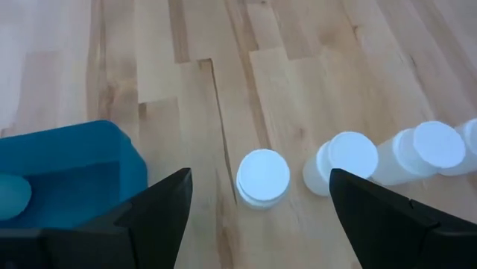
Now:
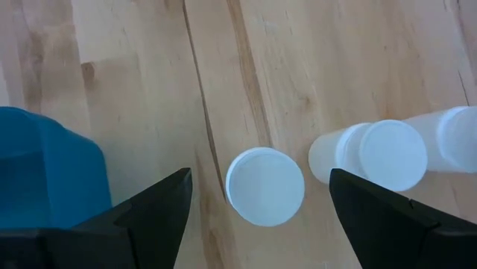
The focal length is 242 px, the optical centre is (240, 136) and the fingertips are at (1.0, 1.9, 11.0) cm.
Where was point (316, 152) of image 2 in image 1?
[307, 166]
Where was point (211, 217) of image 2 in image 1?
[224, 218]
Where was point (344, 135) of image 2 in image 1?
[321, 148]
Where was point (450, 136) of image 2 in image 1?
[401, 148]
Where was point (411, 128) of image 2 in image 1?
[365, 137]
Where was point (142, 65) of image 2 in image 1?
[180, 105]
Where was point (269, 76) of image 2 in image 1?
[272, 113]
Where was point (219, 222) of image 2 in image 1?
[230, 222]
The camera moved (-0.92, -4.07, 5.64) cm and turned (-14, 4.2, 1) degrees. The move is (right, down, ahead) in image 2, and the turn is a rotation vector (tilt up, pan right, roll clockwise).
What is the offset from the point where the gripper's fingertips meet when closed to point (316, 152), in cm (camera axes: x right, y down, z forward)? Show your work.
Same point in image 1: (307, 166)
Lens distortion: small
Without the rotation = (307, 166) rotated by (14, -4.2, -1) degrees = (288, 106)
Shift in y = 106 - 152 = -46 px
Pixels from centre = 106 - 136 = -30 px
Depth = (focal length × move down - pixels from centre × move ahead) / shift = (242 × (-4.07) - (-30) × 5.64) / (-46) = (-984.94 - (-169.2)) / (-46) = -815.74 / (-46) = 17.7 cm
Right of the camera = (x - centre x) × depth / focal length = (316 - 240) × 17.7 / 242 = 5.6 cm
Down from the camera = (y - centre y) × depth / focal length = (152 - 136) × 17.7 / 242 = 1.2 cm
From the fingertips = (right, down, depth) - fingertips = (5.6, 1.2, 17.7) - (1.0, 1.9, 11.0) = (4.6, -0.7, 6.7) cm
Between the fingers? no
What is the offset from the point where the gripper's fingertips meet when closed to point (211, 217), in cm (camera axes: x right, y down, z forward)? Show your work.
Same point in image 1: (224, 218)
Lens distortion: small
Without the rotation = (224, 218) rotated by (14, -4.2, -1) degrees = (208, 157)
Shift in y = 157 - 217 = -60 px
Pixels from centre = 157 - 136 = 21 px
Depth = (focal length × move down - pixels from centre × move ahead) / shift = (242 × (-4.07) - 21 × 5.64) / (-60) = (-984.94 - 118.44) / (-60) = -1103.38 / (-60) = 18.4 cm
Right of the camera = (x - centre x) × depth / focal length = (211 - 240) × 18.4 / 242 = -2.2 cm
Down from the camera = (y - centre y) × depth / focal length = (217 - 136) × 18.4 / 242 = 6.2 cm
From the fingertips = (right, down, depth) - fingertips = (-2.2, 6.2, 18.4) - (1.0, 1.9, 11.0) = (-3.2, 4.3, 7.4) cm
Between the fingers? no
